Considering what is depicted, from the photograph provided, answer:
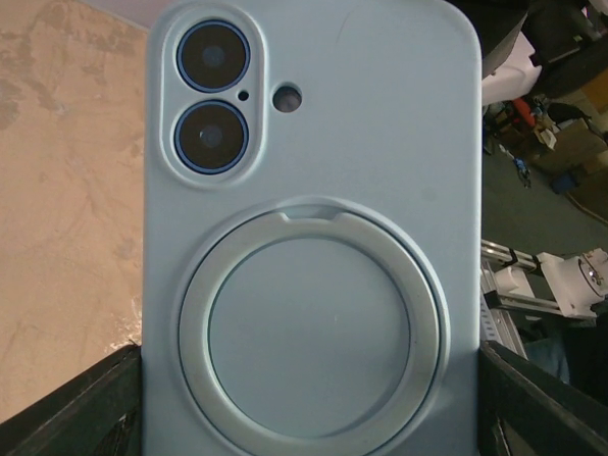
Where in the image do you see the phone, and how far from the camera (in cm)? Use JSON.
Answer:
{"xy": [212, 138], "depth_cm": 8.6}

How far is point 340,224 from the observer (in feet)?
0.277

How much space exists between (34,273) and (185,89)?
298mm

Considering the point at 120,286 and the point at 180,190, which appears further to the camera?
the point at 120,286

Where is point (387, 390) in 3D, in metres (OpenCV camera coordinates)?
(0.018, 0.035, 0.085)

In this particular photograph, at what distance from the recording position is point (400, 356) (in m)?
0.086

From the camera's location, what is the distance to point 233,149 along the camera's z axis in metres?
0.086

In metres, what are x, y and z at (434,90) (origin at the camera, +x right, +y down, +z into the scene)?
(0.029, -0.031, 0.088)

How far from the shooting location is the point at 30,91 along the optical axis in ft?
1.249

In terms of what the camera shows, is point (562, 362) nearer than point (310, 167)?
No

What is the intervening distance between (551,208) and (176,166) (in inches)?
185.50

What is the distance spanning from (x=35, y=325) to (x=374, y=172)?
0.310 metres

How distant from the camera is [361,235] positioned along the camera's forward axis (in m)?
0.085

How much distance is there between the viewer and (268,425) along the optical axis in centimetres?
8.3

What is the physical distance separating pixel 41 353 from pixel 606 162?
519.2 centimetres

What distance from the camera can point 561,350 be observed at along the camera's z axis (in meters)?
1.029

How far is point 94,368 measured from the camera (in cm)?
7.9
